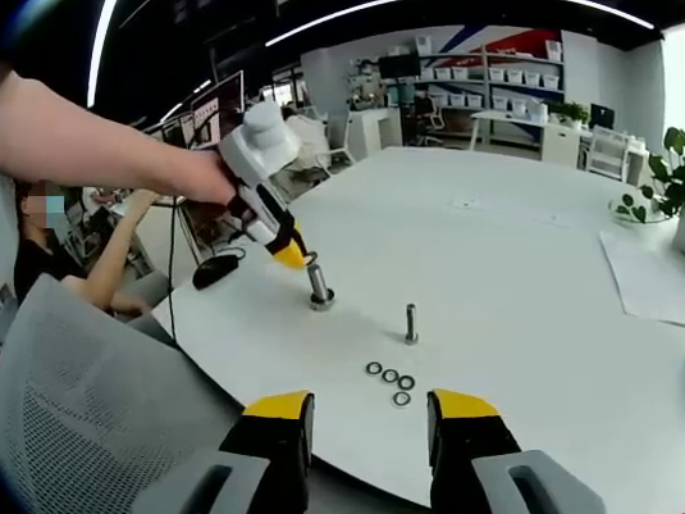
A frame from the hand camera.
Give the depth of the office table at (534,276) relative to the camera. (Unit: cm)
35.6 cm
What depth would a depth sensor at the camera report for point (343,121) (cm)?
270.1 cm
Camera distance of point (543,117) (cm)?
220.9 cm
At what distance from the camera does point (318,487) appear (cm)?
18.9 cm
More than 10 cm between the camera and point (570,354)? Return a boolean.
true
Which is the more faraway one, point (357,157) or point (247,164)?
point (357,157)
